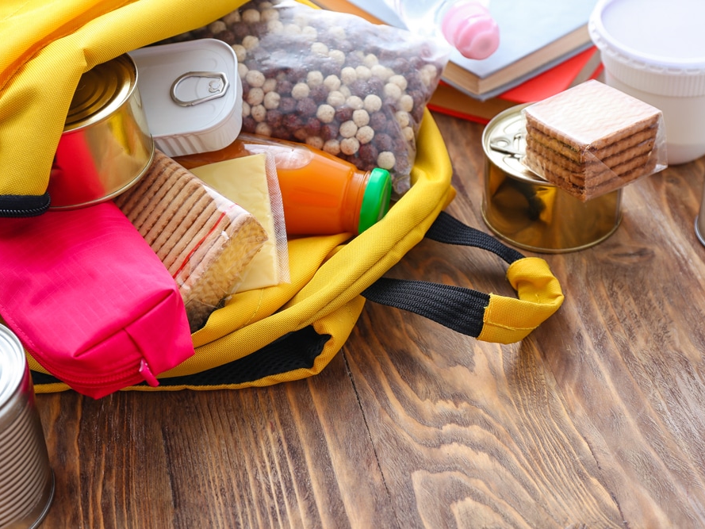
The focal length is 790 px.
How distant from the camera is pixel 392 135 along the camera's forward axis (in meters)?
0.79

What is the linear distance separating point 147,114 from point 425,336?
333 millimetres

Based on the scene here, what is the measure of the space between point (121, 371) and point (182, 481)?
0.12 m

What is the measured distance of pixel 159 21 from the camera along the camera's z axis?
2.33 feet

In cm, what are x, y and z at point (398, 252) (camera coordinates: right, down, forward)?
(4, -1, 73)

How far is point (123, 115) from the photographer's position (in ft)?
2.08

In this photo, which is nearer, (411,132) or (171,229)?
(171,229)

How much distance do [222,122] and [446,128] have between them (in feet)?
1.11

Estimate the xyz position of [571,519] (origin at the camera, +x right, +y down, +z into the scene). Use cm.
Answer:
(17, 19, 59)

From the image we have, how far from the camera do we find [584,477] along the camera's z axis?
2.02 ft

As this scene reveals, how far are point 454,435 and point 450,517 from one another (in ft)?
0.24

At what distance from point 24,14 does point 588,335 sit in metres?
0.58

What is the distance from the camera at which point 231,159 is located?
2.48 ft

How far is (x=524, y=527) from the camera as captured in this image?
23.3 inches

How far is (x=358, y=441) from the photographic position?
0.66 m

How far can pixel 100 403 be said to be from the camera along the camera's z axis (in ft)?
2.30

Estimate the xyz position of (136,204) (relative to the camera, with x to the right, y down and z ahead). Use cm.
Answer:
(-19, -5, 70)

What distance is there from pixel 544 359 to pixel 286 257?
0.82 ft

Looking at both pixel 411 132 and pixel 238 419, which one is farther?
pixel 411 132

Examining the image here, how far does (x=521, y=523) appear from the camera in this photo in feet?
1.95

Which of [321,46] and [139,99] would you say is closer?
[139,99]
